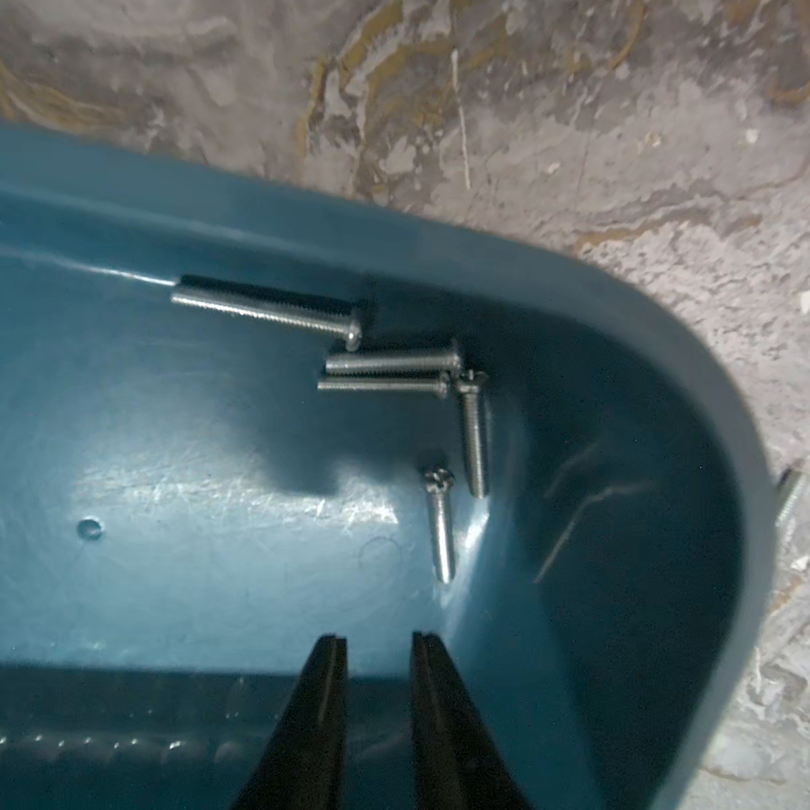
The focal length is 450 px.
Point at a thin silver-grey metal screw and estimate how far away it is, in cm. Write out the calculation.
Location: (339, 325)
Endpoints: (173, 302), (362, 331)
Span in pixels = sqrt((362 - 173)^2 + (331 - 302)^2) = 191 px
Physical span ≈ 4.3 cm
Distance = focal length * physical span / span in pixels = 450 * 4.3 / 191 = 10.1 cm
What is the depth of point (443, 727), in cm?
6.7
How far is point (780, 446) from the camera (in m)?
0.14
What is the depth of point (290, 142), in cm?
10.1
